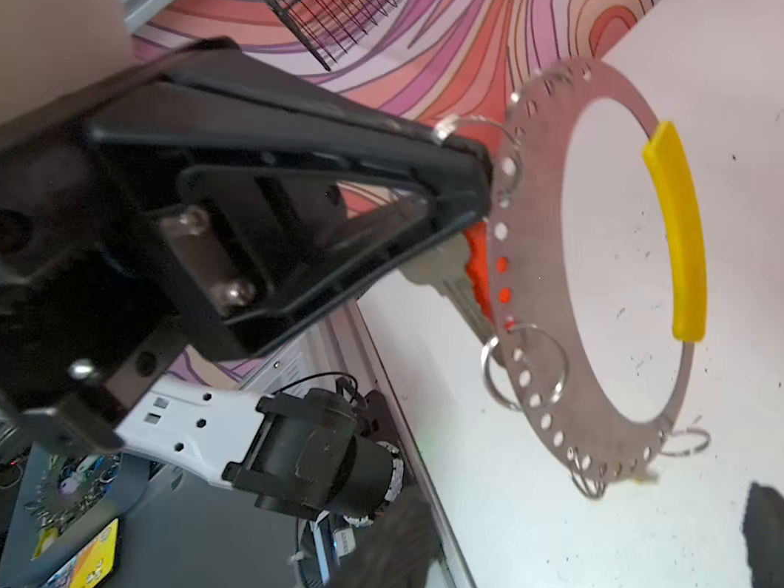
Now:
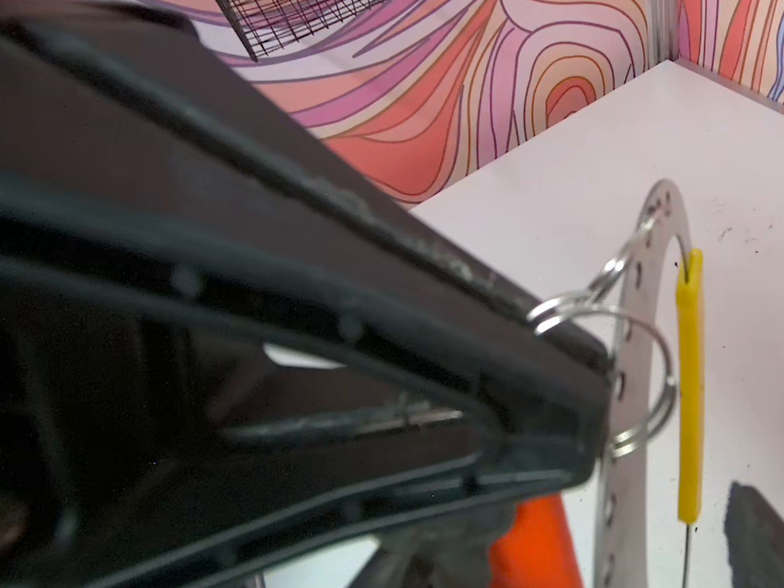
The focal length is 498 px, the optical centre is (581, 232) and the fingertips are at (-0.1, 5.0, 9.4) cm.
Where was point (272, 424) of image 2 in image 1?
[346, 240]
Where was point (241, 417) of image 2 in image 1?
[332, 242]
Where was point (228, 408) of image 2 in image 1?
[325, 241]
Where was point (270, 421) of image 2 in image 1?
[344, 239]
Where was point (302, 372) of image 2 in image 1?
[356, 217]
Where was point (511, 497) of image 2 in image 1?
[454, 229]
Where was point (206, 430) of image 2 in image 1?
[318, 250]
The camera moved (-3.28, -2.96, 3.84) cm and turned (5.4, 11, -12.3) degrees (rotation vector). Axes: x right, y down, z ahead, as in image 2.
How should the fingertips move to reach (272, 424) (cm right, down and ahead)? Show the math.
Match in image 1: (346, 240)
Lens distortion: small
Without the rotation = (346, 240) rotated by (-5.4, -11, 12.3) degrees = (215, 223)
Shift in y = 223 - 424 = -201 px
Pixels from centre = 223 - 232 = -9 px
Depth = (focal length * move down - pixels from centre * move ahead) / shift = (498 * (-2.96) - (-9) * 3.84) / (-201) = (-1474.08 - (-34.56)) / (-201) = -1439.52 / (-201) = 7.2 cm
Right of the camera ~ -4.4 cm
Down from the camera ~ 2.6 cm
From the fingertips = (right, down, depth) - fingertips = (-4.4, 2.6, 7.2) - (-0.1, 5.0, 9.4) = (-4.3, -2.4, -2.2) cm
Between the fingers? no
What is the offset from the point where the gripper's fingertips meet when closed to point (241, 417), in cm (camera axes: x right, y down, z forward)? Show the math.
Match in image 1: (332, 242)
Lens distortion: small
Without the rotation = (332, 242) rotated by (-5.4, -11, 12.3) degrees = (197, 222)
Shift in y = 222 - 417 = -195 px
Pixels from centre = 222 - 232 = -10 px
Depth = (focal length * move down - pixels from centre * move ahead) / shift = (498 * (-2.96) - (-10) * 3.84) / (-195) = (-1474.08 - (-38.4)) / (-195) = -1435.68 / (-195) = 7.4 cm
Right of the camera = (x - centre x) * depth / focal length = (241 - 581) * 7.4 / 498 = -5.1 cm
Down from the camera = (y - centre y) * depth / focal length = (417 - 232) * 7.4 / 498 = 2.7 cm
From the fingertips = (right, down, depth) - fingertips = (-5.1, 2.7, 7.4) - (-0.1, 5.0, 9.4) = (-5.0, -2.3, -2.0) cm
Between the fingers? no
